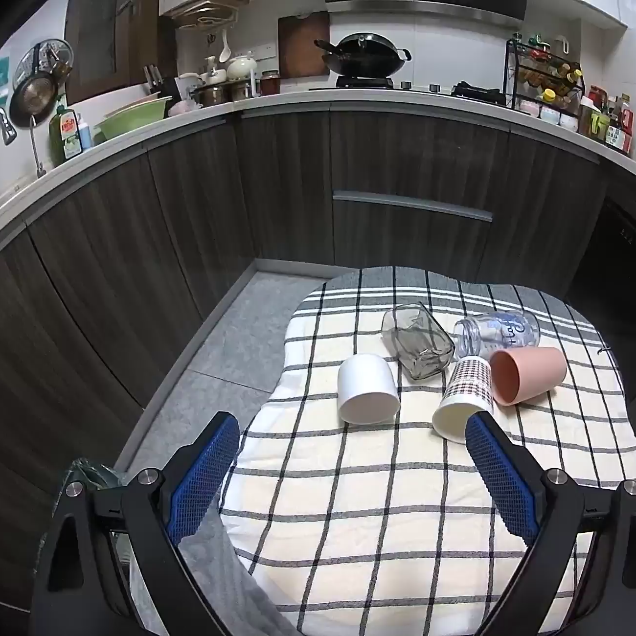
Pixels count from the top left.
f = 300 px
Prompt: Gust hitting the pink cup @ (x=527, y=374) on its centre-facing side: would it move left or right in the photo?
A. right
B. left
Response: A

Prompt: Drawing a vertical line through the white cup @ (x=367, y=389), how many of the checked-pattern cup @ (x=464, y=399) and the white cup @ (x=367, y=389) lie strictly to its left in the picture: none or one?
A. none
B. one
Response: A

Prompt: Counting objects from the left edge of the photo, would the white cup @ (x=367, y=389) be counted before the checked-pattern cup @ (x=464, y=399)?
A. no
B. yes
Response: B

